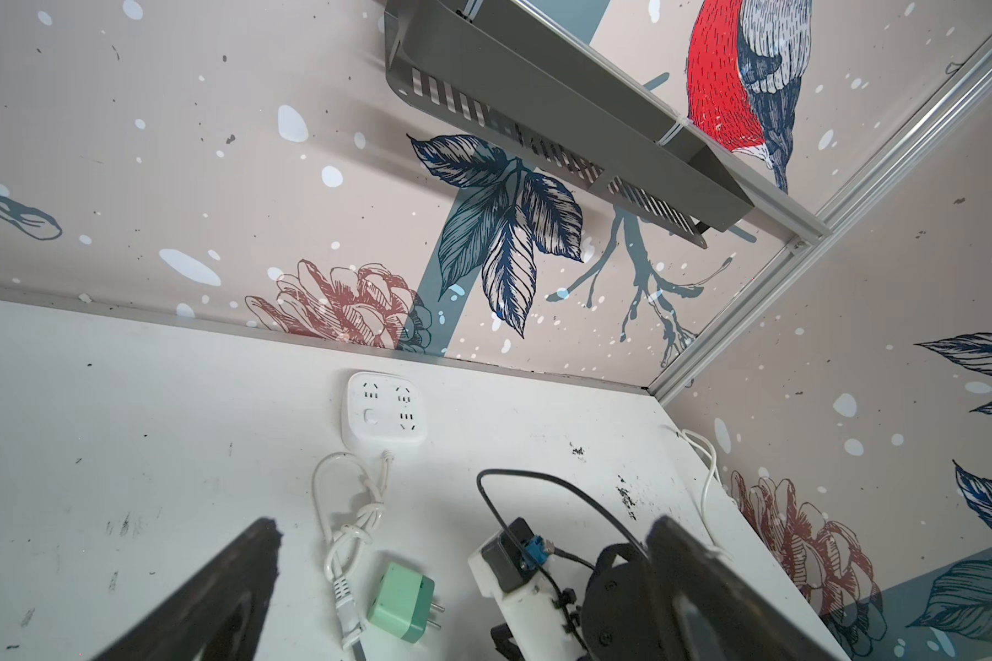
(1) Which direction, right or left, do you sweep the white power strip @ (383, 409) to get it farther from the gripper, as the camera sees it?
Solution: left
(2) With the camera's leftward direction counted as positive, is the sideways correction the gripper needs to line up with the white power strip positive or negative?
Solution: positive
(3) Which of the gripper's sides, left or right, faces the green plug from the wrist camera's view?
Solution: left
(4) Suppose the green plug stays put and the gripper edges right from the camera's view. Does the gap between them shrink?
Solution: no
